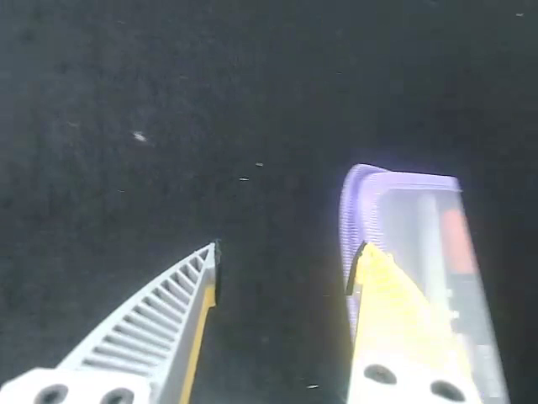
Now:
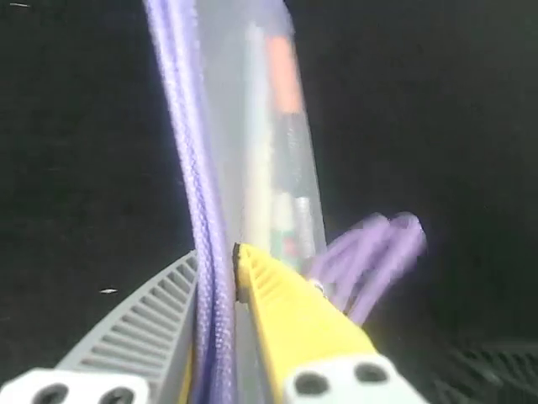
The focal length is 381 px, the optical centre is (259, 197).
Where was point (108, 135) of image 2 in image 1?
[298, 262]
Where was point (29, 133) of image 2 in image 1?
[245, 266]
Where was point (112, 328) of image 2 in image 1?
on the gripper
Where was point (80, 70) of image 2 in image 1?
[273, 212]
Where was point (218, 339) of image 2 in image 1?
out of view
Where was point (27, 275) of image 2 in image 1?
[255, 375]
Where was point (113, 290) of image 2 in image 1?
[315, 387]
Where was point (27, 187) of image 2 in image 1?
[248, 307]
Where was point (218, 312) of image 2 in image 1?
out of view
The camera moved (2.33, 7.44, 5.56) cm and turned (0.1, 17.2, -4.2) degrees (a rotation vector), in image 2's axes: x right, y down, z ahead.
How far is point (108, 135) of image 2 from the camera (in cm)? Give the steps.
Match in image 1: (298, 262)
Lens distortion: small
Corrected for the turn = (298, 262) rotated by (-0.1, -17.2, 4.2) degrees = (178, 262)
Parallax in y = 262 - 135 = 127 px
Pixels from centre = 262 - 197 = 65 px
Depth = (focal length · move down - pixels from centre · move ahead) / parallax = (381 · 7.44 - 65 · 5.56) / 127 = (2834.64 - 361.4) / 127 = 2473.24 / 127 = 19.5 cm
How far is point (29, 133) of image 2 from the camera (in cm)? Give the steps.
Match in image 1: (245, 266)
Lens distortion: small
Corrected for the turn = (245, 266) rotated by (-0.1, -17.2, 4.2) degrees = (120, 265)
Parallax in y = 265 - 133 = 132 px
Pixels from centre = 265 - 197 = 68 px
Depth = (focal length · move down - pixels from centre · move ahead) / parallax = (381 · 7.44 - 68 · 5.56) / 132 = (2834.64 - 378.08) / 132 = 2456.56 / 132 = 18.6 cm
